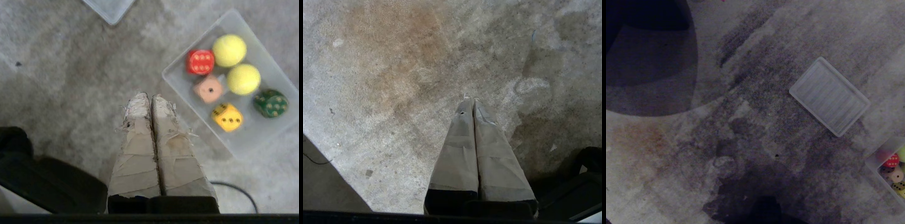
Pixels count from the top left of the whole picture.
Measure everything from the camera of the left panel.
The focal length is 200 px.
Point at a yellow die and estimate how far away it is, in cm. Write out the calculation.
Pixel: (227, 117)
Opposite edges: (219, 126), (236, 107)
Apparent span = sqrt((236 - 219)**2 + (126 - 107)**2) = 25 px
Actual span ~ 5.1 cm
Distance from the camera = focal length * actual span / apparent span = 200 * 5.1 / 25 = 40.8 cm
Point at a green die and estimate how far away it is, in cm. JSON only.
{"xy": [270, 102], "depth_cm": 41.6}
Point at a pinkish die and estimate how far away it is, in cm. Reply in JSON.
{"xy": [208, 89], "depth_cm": 41.4}
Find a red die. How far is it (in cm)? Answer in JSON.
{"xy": [200, 61], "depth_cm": 40.1}
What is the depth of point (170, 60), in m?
0.452
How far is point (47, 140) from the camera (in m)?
0.517
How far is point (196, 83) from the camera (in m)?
0.463
